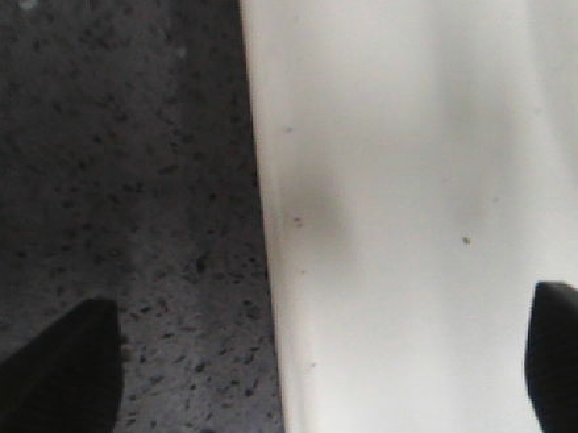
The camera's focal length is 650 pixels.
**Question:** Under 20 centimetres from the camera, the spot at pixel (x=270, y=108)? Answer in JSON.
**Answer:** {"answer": true}

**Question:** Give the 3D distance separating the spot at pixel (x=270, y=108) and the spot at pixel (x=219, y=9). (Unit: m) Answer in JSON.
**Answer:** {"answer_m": 0.027}

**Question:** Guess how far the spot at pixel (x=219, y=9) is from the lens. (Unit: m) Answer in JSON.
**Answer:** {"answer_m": 0.155}

